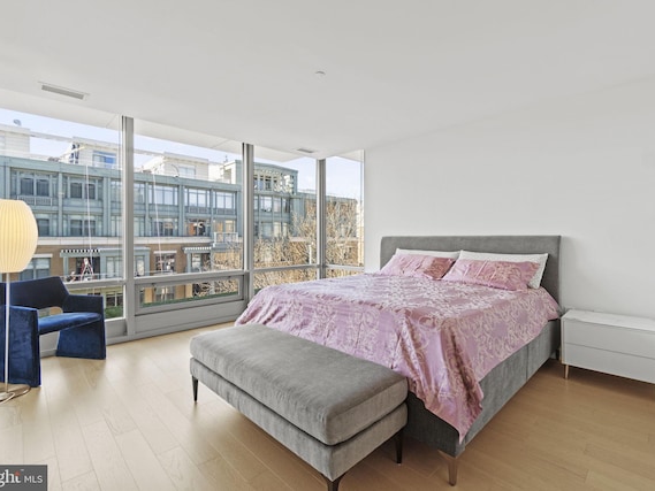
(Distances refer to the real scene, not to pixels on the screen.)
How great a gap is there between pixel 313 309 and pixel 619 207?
2765mm

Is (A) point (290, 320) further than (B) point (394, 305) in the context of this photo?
Yes

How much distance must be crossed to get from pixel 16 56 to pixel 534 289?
4488 mm

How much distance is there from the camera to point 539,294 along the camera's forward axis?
2.83 m

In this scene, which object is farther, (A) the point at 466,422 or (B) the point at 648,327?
(B) the point at 648,327

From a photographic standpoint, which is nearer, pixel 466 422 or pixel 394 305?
pixel 466 422

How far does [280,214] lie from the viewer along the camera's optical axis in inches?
205

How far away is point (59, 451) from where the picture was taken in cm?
184

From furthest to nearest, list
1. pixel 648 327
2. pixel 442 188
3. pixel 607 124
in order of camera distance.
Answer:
pixel 442 188, pixel 607 124, pixel 648 327

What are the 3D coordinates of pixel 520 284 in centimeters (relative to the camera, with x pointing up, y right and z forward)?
(-34, 169, 287)

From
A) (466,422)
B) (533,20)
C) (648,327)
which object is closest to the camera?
(466,422)

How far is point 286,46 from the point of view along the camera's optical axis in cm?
232

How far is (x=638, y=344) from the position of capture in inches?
93.2

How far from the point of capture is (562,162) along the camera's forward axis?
10.3ft

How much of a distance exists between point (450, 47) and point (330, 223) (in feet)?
11.7

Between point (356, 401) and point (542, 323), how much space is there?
2.04m

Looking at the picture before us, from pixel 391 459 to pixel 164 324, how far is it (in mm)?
3265

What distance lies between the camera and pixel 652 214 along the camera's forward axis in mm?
2667

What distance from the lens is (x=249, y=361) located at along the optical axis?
6.18ft

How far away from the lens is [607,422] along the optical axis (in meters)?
2.05

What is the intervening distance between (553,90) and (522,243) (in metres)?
1.42

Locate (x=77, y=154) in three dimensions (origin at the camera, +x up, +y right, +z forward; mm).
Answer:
(967, -2654, 3630)

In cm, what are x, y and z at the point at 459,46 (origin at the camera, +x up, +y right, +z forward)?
(136, 91, 227)
